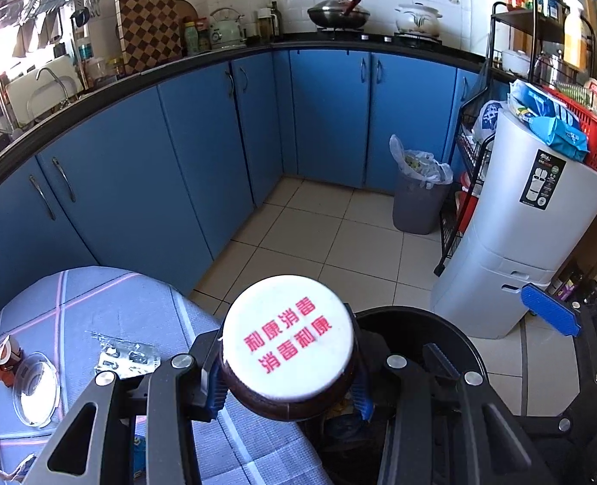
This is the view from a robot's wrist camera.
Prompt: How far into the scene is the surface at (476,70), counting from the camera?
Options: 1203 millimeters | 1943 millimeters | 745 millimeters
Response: 745 millimeters

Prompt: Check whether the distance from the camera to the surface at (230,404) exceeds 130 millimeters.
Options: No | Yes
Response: Yes

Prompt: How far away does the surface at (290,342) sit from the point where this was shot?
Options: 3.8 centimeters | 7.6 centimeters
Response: 7.6 centimeters

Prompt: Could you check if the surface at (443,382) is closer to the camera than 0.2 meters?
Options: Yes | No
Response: Yes

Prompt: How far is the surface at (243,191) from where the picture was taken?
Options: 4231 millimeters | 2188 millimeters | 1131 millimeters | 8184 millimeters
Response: 1131 millimeters

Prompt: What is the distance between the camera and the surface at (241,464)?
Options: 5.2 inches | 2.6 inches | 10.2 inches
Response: 5.2 inches

